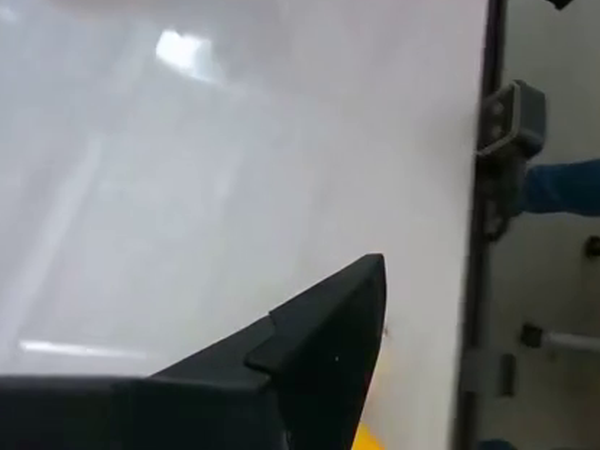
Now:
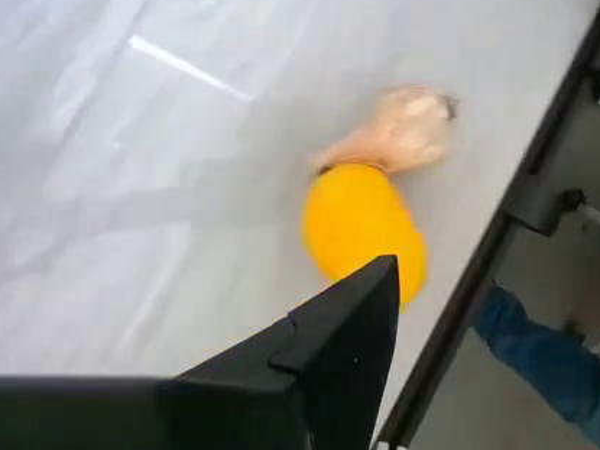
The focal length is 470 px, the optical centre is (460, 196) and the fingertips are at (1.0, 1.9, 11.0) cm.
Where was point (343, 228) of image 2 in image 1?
out of view
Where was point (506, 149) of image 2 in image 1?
[442, 333]
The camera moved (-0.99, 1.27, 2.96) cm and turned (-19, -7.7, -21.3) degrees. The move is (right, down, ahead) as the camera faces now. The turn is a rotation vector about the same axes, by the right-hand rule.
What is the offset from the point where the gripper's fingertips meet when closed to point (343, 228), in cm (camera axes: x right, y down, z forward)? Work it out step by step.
Same point in image 1: out of view, so can't triangulate
Depth ≈ 19.8 cm
Right of the camera = (x − centre x) × depth ÷ focal length = (343 − 460) × 19.8 ÷ 470 = -4.9 cm
Down from the camera = (y − centre y) × depth ÷ focal length = (228 − 196) × 19.8 ÷ 470 = 1.3 cm
Offset = (right, down, depth) − fingertips = (-4.9, 1.3, 19.8) − (1.0, 1.9, 11.0) = (-5.9, -0.6, 8.8) cm
Between the fingers? no
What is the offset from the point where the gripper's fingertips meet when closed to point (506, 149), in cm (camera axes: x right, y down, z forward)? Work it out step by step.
Same point in image 1: (442, 333)
Lens distortion: small
With the camera's turn undone = (442, 333) rotated by (19, 7.7, 21.3) degrees = (485, 173)
Disparity in y = 173 − 149 = 24 px
Pixels from centre = 173 − 196 = -23 px
Depth = (focal length × move down − pixels from centre × move ahead) ÷ disparity = (470 × 1.27 − (-23) × 2.96) ÷ 24 = (596.9 − (-68.08)) ÷ 24 = 664.98 ÷ 24 = 27.7 cm
Right of the camera = (x − centre x) × depth ÷ focal length = (506 − 460) × 27.7 ÷ 470 = 2.7 cm
Down from the camera = (y − centre y) × depth ÷ focal length = (149 − 196) × 27.7 ÷ 470 = -2.8 cm
Offset = (right, down, depth) − fingertips = (2.7, -2.8, 27.7) − (1.0, 1.9, 11.0) = (1.7, -4.7, 16.7) cm
Between the fingers? no
